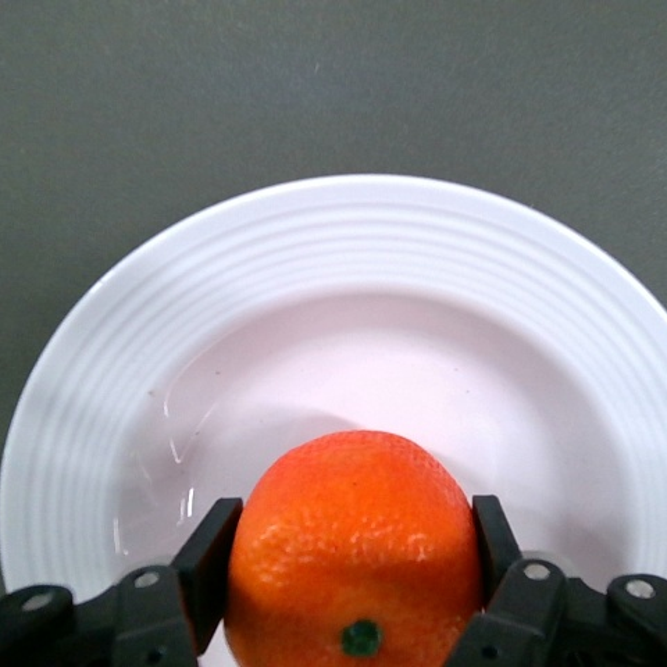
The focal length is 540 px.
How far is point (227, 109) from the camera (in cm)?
16.8
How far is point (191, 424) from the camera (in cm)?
17.0
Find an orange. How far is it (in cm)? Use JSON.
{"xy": [356, 545], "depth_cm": 11.6}
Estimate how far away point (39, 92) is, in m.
0.168
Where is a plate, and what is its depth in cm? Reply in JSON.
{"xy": [85, 403], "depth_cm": 15.2}
